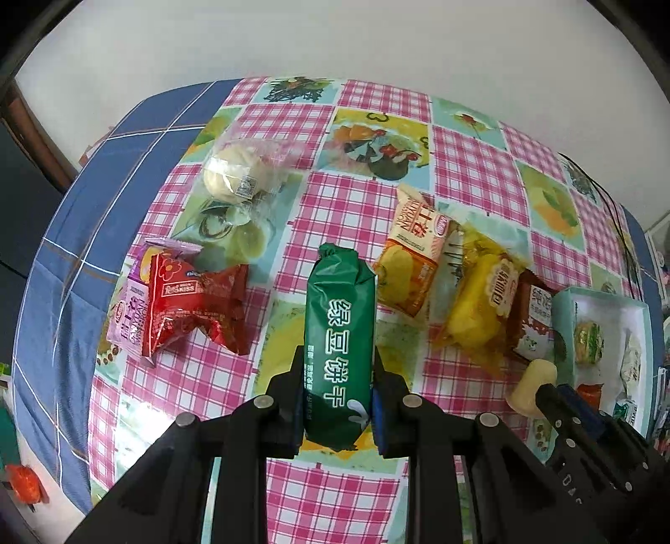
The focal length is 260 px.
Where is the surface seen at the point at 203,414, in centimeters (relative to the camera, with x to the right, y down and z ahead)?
(-9.9, 9.6, 15.9)

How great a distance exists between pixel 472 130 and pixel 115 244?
46.3 cm

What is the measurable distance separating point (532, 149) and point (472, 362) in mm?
348

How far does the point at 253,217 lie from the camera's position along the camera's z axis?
0.706 feet

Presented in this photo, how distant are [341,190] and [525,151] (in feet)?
0.987

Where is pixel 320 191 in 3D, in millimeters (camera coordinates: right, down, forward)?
(-13, -88, 225)

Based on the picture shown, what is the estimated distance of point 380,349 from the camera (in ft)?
0.594

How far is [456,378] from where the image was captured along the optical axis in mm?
174

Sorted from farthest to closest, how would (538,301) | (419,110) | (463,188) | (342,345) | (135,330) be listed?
(419,110), (463,188), (538,301), (135,330), (342,345)

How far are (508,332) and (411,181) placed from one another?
0.538 feet

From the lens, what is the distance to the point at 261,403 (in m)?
0.075

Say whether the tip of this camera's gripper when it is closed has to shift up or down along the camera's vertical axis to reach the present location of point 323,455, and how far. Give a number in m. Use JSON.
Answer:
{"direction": "down", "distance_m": 0.083}

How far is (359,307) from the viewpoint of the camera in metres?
0.086

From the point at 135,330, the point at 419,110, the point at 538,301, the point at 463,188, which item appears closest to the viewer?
the point at 135,330

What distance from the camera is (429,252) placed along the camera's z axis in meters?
0.169

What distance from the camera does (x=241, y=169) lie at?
17.9cm

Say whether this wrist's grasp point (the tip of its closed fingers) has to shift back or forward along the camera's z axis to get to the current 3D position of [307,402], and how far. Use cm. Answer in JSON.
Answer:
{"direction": "back", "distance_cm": 4.6}

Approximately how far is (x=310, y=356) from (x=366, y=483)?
0.443 ft

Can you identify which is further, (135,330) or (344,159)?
(344,159)

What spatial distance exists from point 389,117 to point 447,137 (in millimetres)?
75

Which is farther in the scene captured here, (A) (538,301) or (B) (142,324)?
(A) (538,301)

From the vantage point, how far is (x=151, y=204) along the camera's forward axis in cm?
22.2

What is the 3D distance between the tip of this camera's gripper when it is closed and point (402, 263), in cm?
7.9

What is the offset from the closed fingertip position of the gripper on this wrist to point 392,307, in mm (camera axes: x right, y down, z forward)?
(40, -21, 42)

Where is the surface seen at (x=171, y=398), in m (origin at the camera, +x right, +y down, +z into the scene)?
(-0.130, 0.088, 0.161)

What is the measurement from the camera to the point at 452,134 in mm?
258

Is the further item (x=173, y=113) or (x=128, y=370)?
(x=173, y=113)
